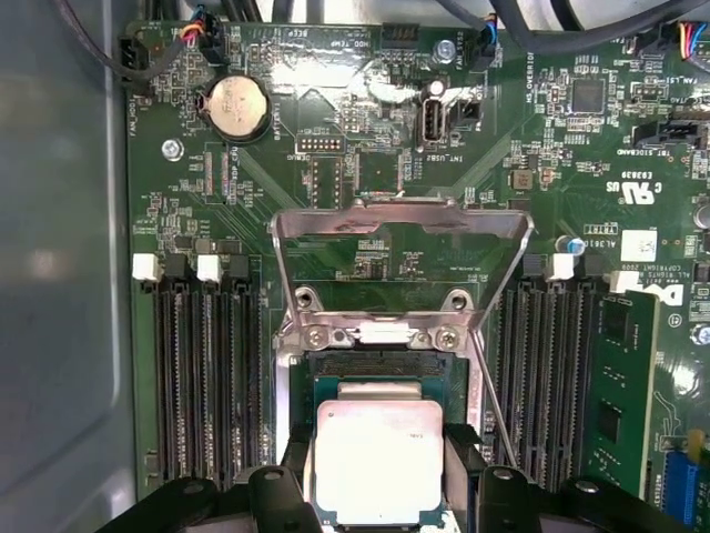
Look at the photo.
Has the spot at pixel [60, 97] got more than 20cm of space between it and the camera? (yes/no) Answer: no
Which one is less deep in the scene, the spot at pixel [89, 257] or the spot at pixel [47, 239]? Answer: the spot at pixel [47, 239]
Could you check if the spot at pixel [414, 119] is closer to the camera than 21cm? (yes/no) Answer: yes
